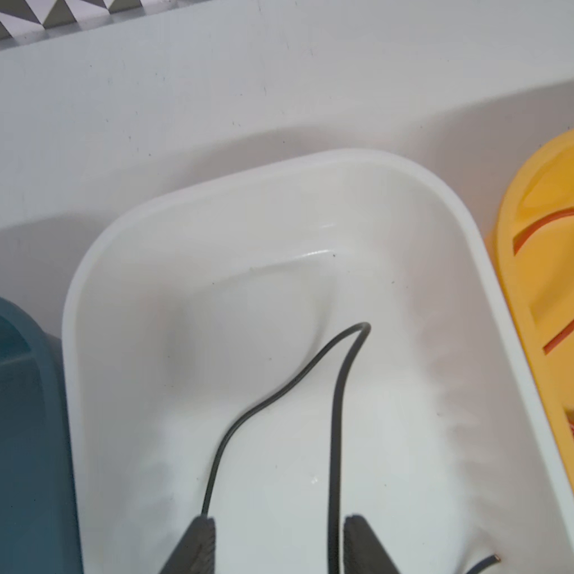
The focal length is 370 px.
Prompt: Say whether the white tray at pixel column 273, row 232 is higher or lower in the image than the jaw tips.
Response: higher

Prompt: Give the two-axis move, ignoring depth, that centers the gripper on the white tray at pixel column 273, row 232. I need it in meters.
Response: right by 0.006 metres, up by 0.039 metres

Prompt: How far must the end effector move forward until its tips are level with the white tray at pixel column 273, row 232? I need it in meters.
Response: 0.127 metres

